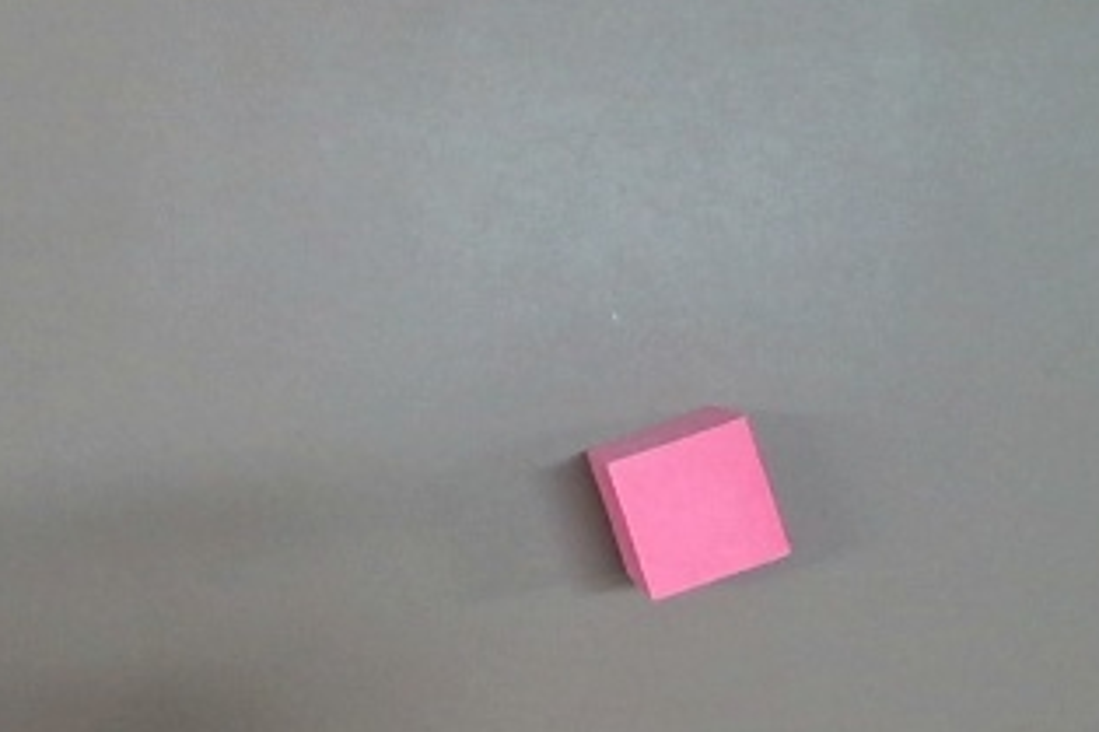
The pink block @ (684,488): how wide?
6.3 cm
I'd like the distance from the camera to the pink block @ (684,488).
54.3 cm
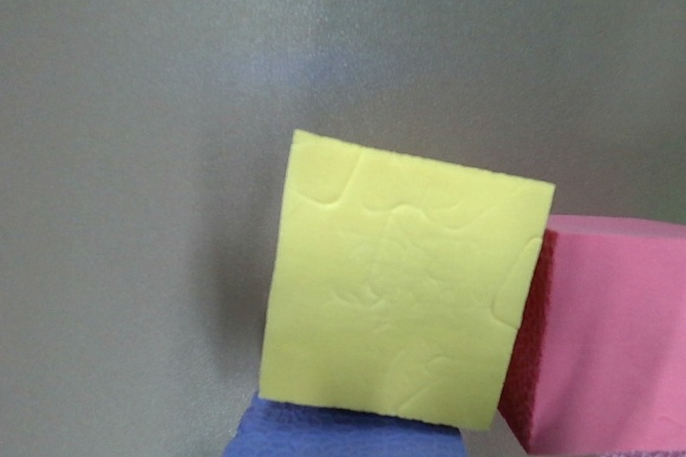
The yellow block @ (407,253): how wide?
5.6 cm
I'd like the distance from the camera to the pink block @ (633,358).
11.4 cm
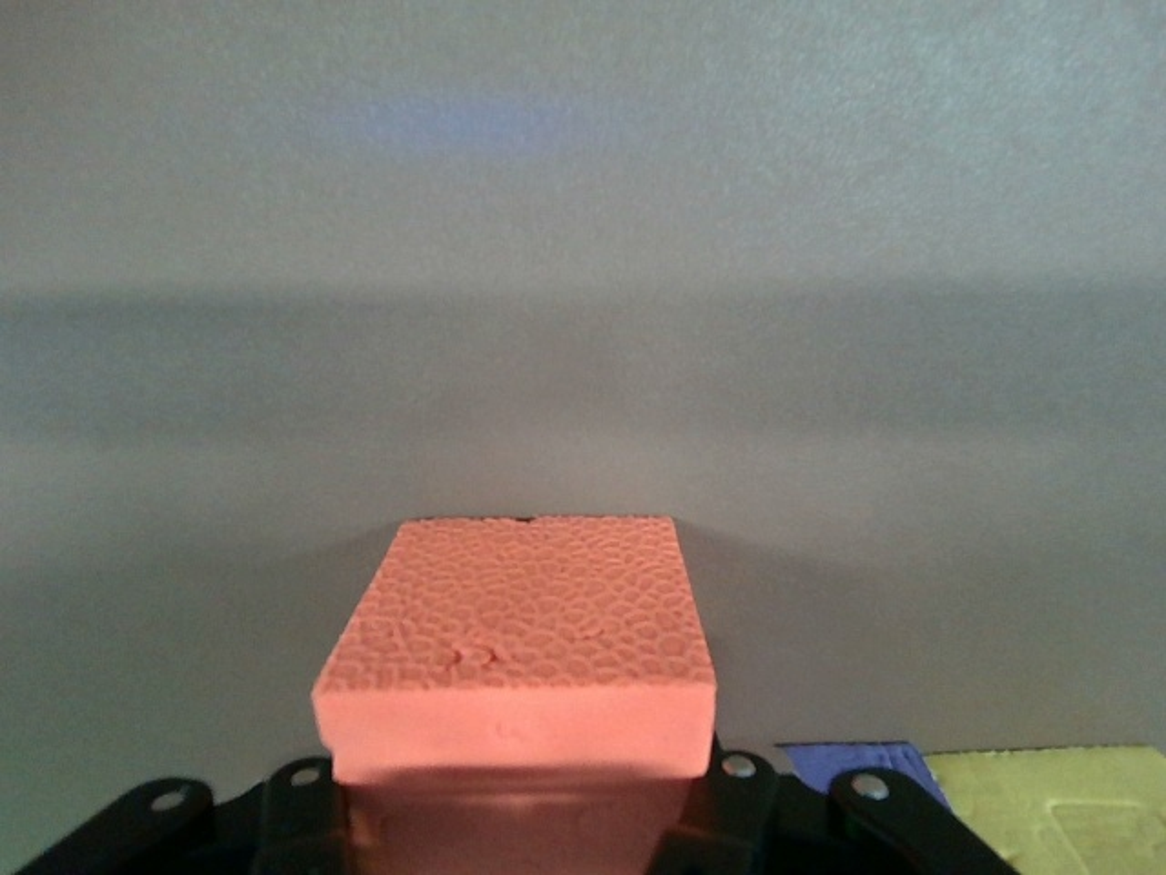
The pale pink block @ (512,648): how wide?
6.0 cm
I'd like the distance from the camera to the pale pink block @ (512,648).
11.4 cm
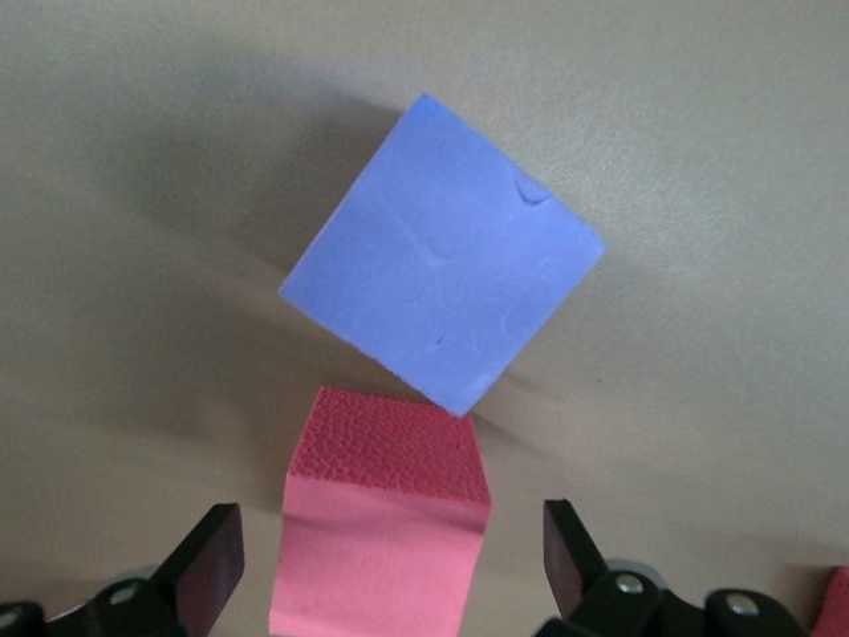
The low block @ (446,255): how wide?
5.7 cm
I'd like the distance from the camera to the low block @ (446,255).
12.3 cm
